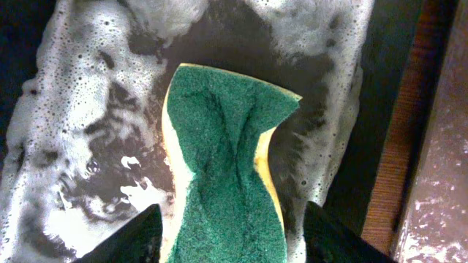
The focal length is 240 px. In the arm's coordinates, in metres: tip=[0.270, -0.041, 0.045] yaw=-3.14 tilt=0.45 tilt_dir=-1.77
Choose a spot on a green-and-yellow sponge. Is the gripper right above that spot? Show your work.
Green-and-yellow sponge: at (227, 146)
Spot straight below the gripper: (230, 207)
Offset right in the picture ≈ -0.002 m
Offset up in the picture ≈ 0.027 m
Picture right, in the arm's axes = (cos(yaw), sin(yaw)) = (cos(-3.14), sin(-3.14)) = (-1.000, -0.002)
Picture up, in the arm's axes = (-sin(yaw), cos(yaw)) = (0.002, -1.000)
Move = offset right * picture right + offset up * picture up = -0.002 * (-1.000, -0.002) + 0.027 * (0.002, -1.000) = (0.002, -0.027) m
Target = tip + move = (0.270, -0.041) + (0.002, -0.027) = (0.272, -0.068) m
Distance to move = sqrt(0.002^2 + (-0.027)^2) = 0.027 m
Lined up (within 0.02 m)? 0.027 >= 0.02, so no
